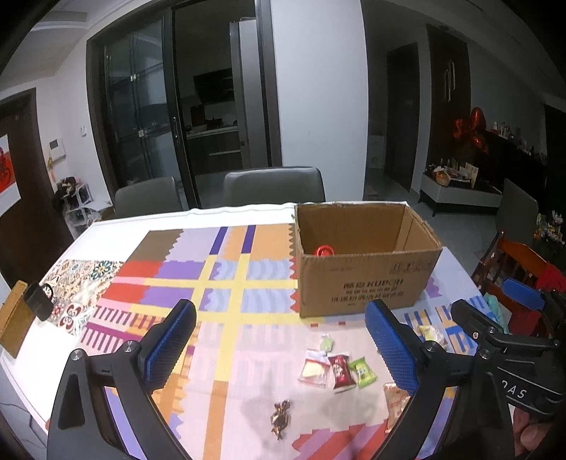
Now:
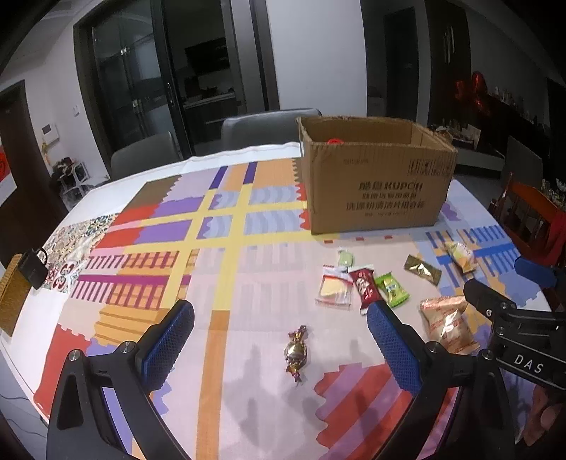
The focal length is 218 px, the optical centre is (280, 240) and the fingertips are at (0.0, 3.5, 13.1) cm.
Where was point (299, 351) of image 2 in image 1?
[282, 419]
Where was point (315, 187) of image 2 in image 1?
[304, 286]
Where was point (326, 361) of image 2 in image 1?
[302, 426]
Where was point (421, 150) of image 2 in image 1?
[404, 255]
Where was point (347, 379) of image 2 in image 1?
[318, 439]
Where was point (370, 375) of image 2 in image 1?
[335, 438]
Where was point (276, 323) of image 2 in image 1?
[265, 395]
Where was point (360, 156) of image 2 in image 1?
[345, 265]
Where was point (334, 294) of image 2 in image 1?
[313, 375]
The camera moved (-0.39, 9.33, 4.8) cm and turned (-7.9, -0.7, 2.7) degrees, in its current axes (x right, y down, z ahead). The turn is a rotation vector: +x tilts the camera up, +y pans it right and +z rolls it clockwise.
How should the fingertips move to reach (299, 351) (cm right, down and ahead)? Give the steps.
Same point in image 1: (282, 419)
Lens distortion: too large to triangulate
Estimated depth ≈ 19.9 cm
Right of the camera ≈ 2.0 cm
Down from the camera ≈ 11.2 cm
Offset = (right, down, depth) - fingertips = (2.0, 11.2, 19.9) - (0.0, 3.5, 13.1) = (2.0, 7.7, 6.8) cm
Between the fingers? no
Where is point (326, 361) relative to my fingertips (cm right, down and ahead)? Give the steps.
Same point in image 1: (302, 426)
Lens distortion: too large to triangulate
Estimated depth ≈ 20.0 cm
Right of the camera ≈ 4.8 cm
Down from the camera ≈ 12.7 cm
Offset = (right, down, depth) - fingertips = (4.8, 12.7, 20.0) - (0.0, 3.5, 13.1) = (4.8, 9.2, 6.9) cm
Between the fingers? no
